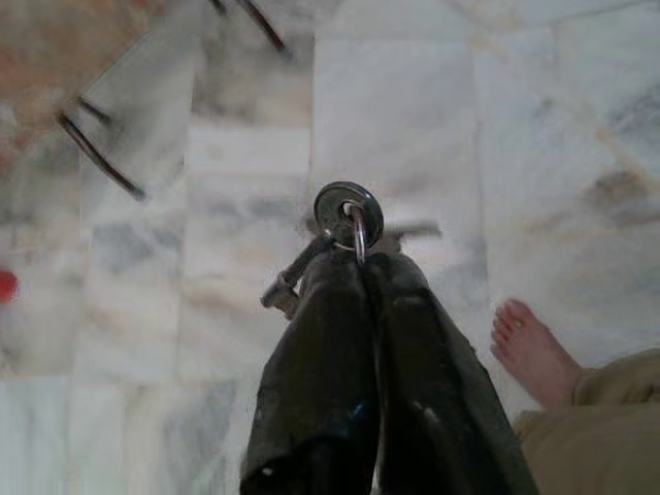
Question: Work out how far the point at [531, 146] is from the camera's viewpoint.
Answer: 0.737 m

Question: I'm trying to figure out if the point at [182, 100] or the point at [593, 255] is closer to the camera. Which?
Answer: the point at [593, 255]

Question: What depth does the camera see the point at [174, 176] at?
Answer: 0.968 m

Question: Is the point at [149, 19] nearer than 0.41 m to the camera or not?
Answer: no

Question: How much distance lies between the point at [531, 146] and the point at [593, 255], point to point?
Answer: 0.213 m

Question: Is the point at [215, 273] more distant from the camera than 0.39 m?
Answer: yes

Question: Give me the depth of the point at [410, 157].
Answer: 0.800 m

